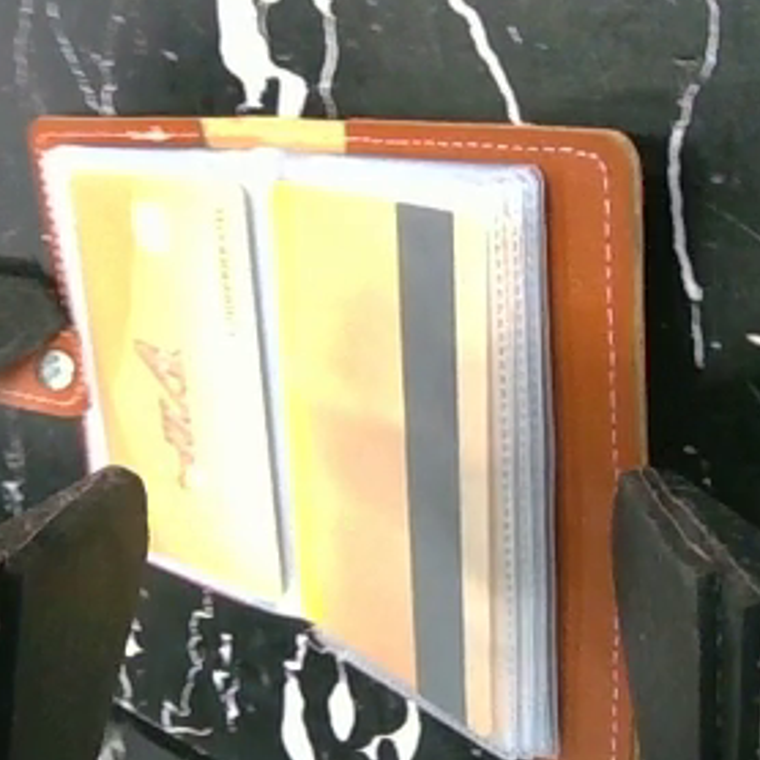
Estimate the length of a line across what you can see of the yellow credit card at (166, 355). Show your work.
Real size ≈ 8.5 cm
Endpoints: (148, 173), (189, 576)
Size in the image = sqrt((189 - 148)^2 + (576 - 173)^2) = 405 px
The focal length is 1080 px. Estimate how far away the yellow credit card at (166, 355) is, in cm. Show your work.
Distance from the camera = focal length * real size / size in the image = 1080 * 8.5 / 405 = 22.7 cm
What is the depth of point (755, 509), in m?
0.159
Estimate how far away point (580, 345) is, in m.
0.156
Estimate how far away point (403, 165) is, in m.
0.164
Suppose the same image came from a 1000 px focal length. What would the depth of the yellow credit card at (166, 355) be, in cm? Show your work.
Distance from the camera = focal length * real size / size in the image = 1000 * 8.5 / 405 = 21.0 cm
